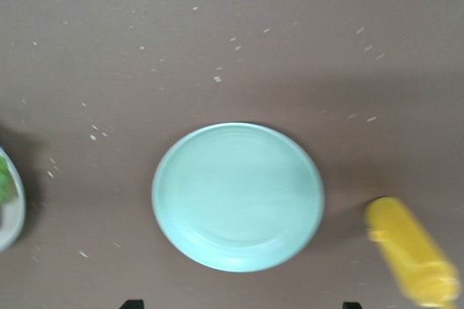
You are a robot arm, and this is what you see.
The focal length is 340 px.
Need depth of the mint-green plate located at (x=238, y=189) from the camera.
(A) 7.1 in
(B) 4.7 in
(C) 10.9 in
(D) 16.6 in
D
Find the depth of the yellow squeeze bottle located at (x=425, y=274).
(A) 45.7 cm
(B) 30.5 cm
B
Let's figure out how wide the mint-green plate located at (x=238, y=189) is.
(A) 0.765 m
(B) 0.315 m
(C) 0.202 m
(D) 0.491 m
C
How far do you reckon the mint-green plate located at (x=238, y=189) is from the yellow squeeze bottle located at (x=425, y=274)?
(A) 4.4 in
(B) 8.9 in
B
